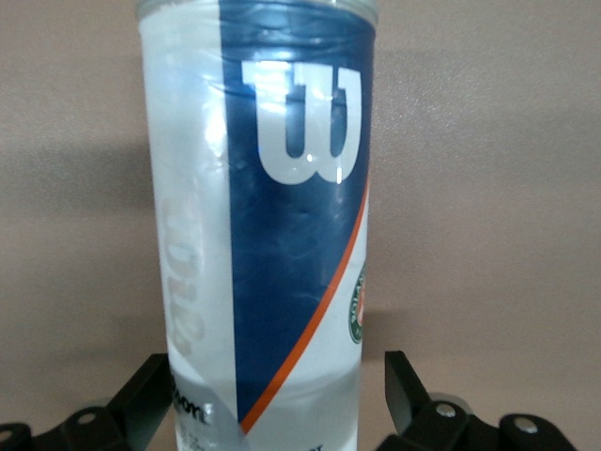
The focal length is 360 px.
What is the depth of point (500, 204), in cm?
16.4
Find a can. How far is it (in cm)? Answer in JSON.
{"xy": [257, 85], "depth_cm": 9.4}
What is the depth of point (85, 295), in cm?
16.9
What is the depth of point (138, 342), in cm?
17.6
